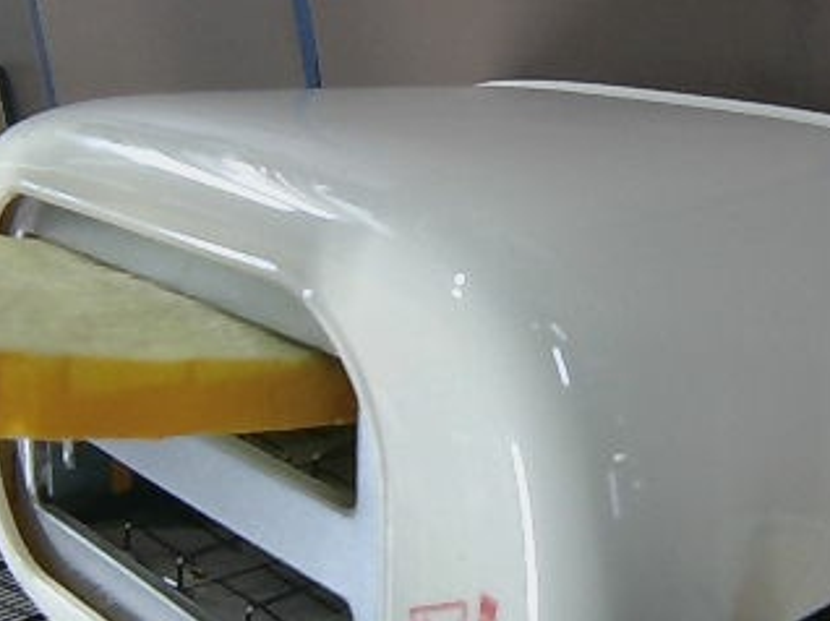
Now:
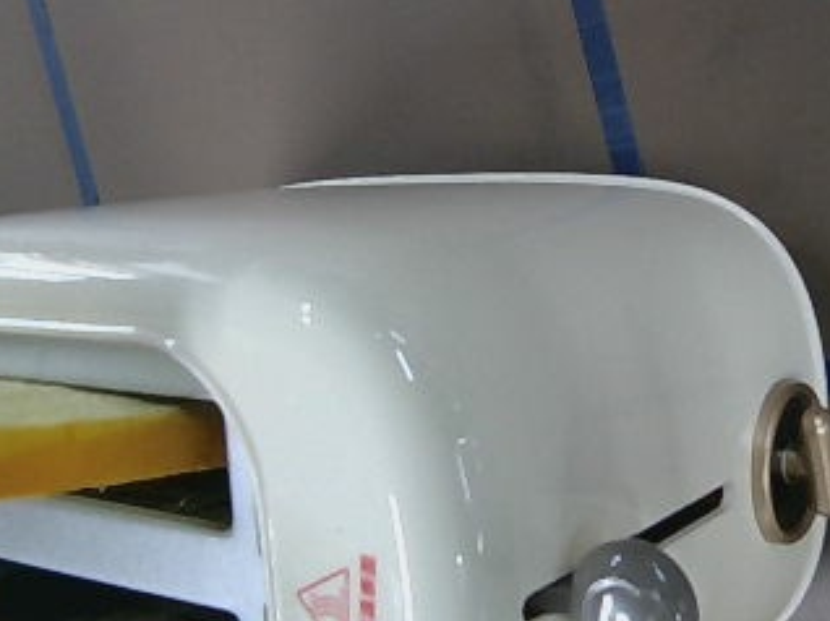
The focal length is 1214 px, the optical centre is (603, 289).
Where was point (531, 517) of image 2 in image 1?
[696, 583]
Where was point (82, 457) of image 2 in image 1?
[200, 402]
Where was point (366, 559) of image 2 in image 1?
[487, 600]
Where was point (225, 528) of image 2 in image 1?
[349, 507]
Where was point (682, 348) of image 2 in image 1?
out of view
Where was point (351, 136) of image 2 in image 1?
[578, 35]
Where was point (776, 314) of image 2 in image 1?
out of view
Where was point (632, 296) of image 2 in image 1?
out of view
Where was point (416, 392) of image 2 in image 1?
[571, 414]
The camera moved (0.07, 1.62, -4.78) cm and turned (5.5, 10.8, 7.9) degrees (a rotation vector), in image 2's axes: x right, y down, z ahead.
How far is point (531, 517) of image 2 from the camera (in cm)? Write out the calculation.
In image 1: (696, 583)
Lens distortion: small
Corrected for the turn = (696, 583) rotated by (-5.5, -10.8, -7.9) degrees = (515, 710)
Disparity in y = 710 - 517 = 193 px
Pixels from centre = 710 - 289 = 421 px
Depth = (focal length * move down - pixels from centre * move ahead) / disparity = (1214 * 1.62 - 421 * (-4.78)) / 193 = (1966.68 - (-2012.38)) / 193 = 3979.06 / 193 = 20.6 cm
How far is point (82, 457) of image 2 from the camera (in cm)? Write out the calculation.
In image 1: (200, 402)
Lens distortion: small
Corrected for the turn = (200, 402) rotated by (-5.5, -10.8, -7.9) degrees = (-53, 613)
Disparity in y = 613 - 457 = 156 px
Pixels from centre = 613 - 289 = 324 px
Depth = (focal length * move down - pixels from centre * move ahead) / disparity = (1214 * 1.62 - 324 * (-4.78)) / 156 = (1966.68 - (-1548.72)) / 156 = 3515.4 / 156 = 22.5 cm
